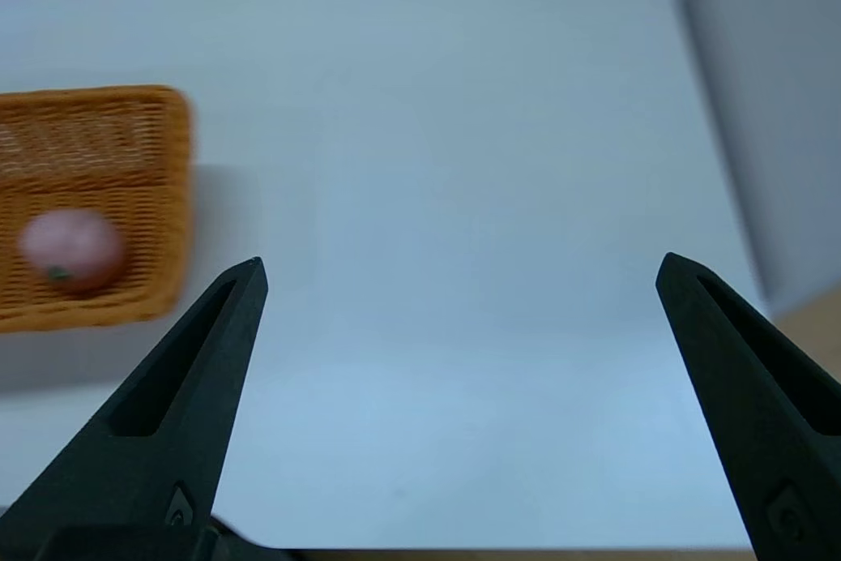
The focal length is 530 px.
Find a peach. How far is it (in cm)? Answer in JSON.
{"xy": [70, 250], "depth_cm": 36.6}
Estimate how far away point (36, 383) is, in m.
0.395
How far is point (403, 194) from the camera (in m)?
0.484
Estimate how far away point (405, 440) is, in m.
0.405
